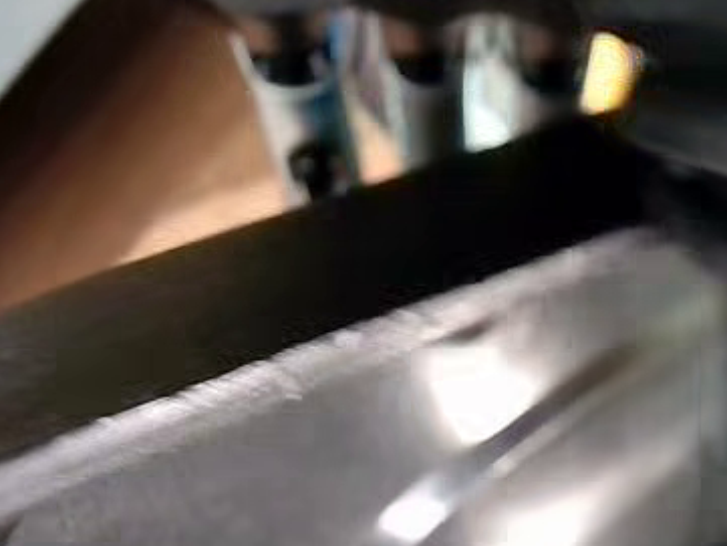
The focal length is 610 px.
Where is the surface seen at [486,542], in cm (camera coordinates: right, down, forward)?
(2.4, 5.3, 11.5)

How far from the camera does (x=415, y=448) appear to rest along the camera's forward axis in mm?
103

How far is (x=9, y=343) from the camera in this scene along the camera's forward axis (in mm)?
81

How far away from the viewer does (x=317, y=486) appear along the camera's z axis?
0.102 m

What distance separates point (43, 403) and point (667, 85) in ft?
0.257

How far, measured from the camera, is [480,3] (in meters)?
0.081

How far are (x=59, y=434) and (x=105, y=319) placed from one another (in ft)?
0.046

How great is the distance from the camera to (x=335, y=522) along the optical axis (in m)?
0.102

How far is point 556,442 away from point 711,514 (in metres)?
0.057

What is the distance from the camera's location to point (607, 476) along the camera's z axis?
11.8cm

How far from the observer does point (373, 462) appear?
10.4 centimetres

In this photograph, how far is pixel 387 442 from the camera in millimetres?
104

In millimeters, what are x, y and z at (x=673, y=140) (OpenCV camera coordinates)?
(33, -14, 62)

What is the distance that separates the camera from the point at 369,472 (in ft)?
0.339

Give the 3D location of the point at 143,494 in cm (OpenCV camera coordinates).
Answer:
(-3.1, 3.2, 9.2)
